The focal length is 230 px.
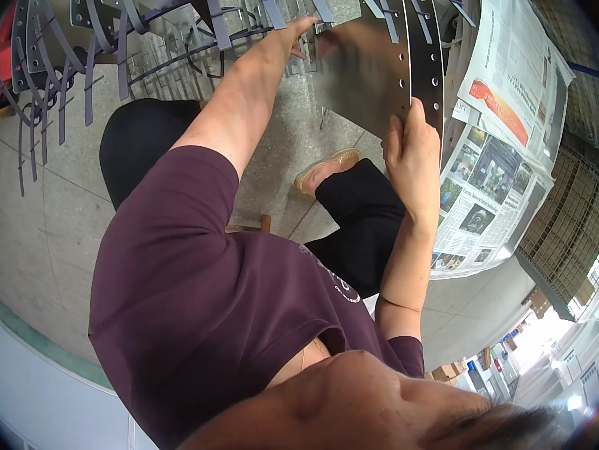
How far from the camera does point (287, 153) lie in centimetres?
71.3

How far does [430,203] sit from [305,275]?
16.2cm

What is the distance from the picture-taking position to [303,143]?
703mm

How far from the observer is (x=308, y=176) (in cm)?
69.9

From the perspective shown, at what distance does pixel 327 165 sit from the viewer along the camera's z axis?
0.697 m

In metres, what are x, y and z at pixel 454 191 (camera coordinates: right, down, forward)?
(0.395, -0.083, 0.484)

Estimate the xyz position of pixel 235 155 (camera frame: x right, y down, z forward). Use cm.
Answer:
(-5.7, -6.2, 19.4)

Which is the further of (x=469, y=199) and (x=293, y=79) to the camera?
(x=293, y=79)

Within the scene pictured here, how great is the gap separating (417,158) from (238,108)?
0.192m

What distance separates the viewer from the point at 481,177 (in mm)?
466

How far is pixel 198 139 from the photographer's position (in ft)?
0.574

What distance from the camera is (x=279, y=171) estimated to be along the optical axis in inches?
29.38

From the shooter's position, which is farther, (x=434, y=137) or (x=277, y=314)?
(x=434, y=137)

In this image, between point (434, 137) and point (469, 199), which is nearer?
point (434, 137)

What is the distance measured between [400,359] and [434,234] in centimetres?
17.0

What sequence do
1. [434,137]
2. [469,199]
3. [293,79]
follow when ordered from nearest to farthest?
[434,137], [469,199], [293,79]

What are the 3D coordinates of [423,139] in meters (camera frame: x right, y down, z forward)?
(0.127, -0.086, 0.198)

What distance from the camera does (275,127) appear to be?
657mm

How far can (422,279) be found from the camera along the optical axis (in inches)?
11.91

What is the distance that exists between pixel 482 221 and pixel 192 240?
30.81 inches

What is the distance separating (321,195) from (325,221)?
0.985 ft

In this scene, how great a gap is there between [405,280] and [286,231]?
0.629 m

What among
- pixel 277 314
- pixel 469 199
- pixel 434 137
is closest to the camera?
pixel 277 314
